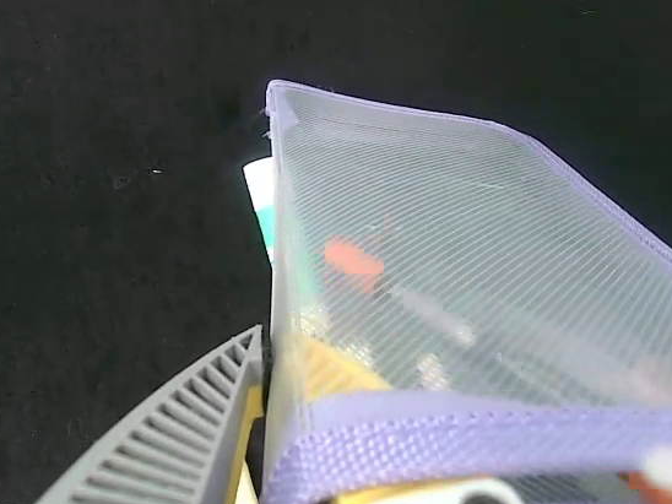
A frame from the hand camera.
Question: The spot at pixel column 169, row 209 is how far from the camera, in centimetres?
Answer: around 25.8 centimetres

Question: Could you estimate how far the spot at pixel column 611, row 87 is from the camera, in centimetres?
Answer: around 27.9 centimetres

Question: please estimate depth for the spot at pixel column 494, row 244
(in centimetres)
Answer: around 21.2 centimetres

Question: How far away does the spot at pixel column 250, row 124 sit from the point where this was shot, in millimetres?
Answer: around 262 millimetres

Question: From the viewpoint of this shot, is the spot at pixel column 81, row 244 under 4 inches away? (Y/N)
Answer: N

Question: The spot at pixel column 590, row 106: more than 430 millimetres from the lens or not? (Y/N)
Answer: N

